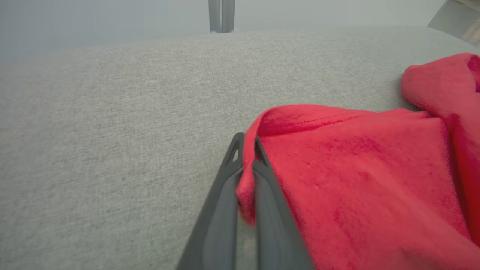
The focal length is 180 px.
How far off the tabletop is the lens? 112 millimeters.
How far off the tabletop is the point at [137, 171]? 0 millimeters.
